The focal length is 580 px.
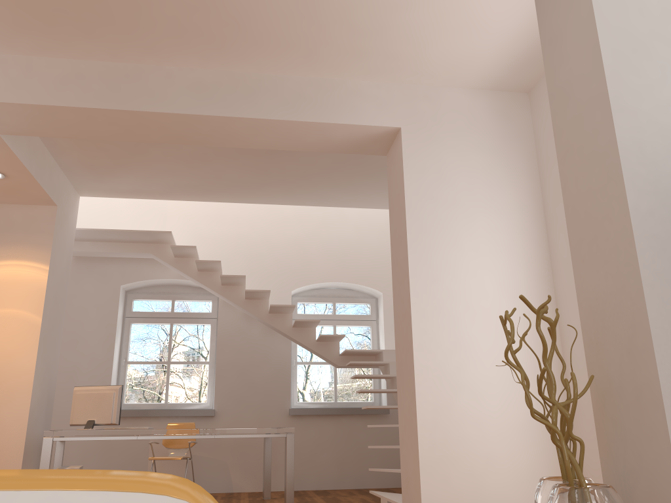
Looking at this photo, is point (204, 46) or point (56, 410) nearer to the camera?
point (204, 46)

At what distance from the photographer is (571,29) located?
7.06ft

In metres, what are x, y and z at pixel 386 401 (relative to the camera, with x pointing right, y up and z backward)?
(0.70, -2.03, -7.86)

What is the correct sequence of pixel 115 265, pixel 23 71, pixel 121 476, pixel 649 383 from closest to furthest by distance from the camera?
pixel 121 476 < pixel 649 383 < pixel 23 71 < pixel 115 265

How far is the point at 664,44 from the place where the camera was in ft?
6.61

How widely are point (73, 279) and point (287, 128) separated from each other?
463cm

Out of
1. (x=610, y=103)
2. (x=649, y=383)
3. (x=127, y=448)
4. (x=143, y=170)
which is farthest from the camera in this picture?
(x=127, y=448)

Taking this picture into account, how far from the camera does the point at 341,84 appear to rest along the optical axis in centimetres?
463

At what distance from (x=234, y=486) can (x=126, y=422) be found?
1584mm

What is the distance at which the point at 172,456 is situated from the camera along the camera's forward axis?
6.79m

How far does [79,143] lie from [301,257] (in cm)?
352

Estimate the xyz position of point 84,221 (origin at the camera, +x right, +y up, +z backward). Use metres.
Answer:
(-3.45, 0.41, -7.99)

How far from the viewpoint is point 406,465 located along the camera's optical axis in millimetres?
4150

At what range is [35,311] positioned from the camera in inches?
225

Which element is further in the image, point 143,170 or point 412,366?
point 143,170

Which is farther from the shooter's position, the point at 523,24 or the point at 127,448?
the point at 127,448

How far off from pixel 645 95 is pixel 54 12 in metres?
3.65

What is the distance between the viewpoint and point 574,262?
2.08m

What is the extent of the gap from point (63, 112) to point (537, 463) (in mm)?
4222

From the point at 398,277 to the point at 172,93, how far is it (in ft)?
7.29

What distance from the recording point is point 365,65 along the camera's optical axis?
4.48 meters

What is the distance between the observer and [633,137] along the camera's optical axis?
6.16 feet

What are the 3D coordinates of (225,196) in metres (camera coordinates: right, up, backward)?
(-1.31, 0.65, -6.91)
